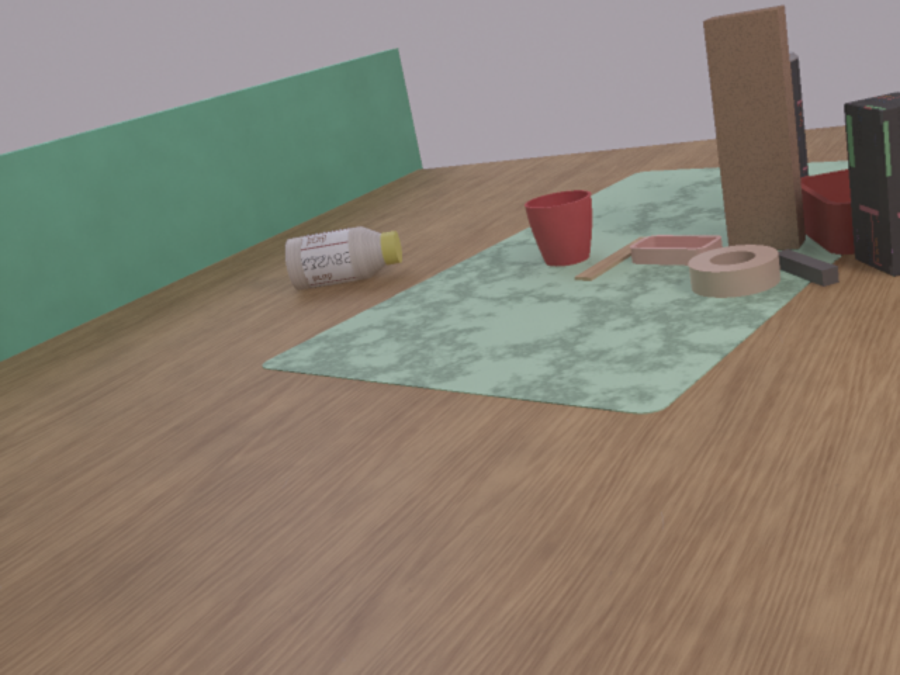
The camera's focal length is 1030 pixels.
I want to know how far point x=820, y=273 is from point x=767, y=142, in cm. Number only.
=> 12.5
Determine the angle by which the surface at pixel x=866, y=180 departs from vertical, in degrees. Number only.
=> 0
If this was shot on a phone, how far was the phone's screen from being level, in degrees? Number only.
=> 72
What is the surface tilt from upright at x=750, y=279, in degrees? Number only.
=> 0
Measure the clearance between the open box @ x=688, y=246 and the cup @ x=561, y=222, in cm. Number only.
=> 4.2
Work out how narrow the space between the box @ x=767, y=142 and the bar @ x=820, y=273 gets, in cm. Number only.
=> 3.5
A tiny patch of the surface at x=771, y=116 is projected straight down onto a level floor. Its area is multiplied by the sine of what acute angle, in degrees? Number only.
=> 0
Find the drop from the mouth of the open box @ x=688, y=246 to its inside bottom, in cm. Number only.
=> 1.0
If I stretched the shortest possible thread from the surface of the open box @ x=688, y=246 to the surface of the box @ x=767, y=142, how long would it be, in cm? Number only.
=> 0.5
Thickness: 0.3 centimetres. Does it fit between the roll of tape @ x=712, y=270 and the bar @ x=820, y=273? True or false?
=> true
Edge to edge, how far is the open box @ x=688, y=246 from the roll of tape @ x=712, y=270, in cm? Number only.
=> 2.9
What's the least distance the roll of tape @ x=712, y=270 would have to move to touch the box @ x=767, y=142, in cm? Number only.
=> 4.5
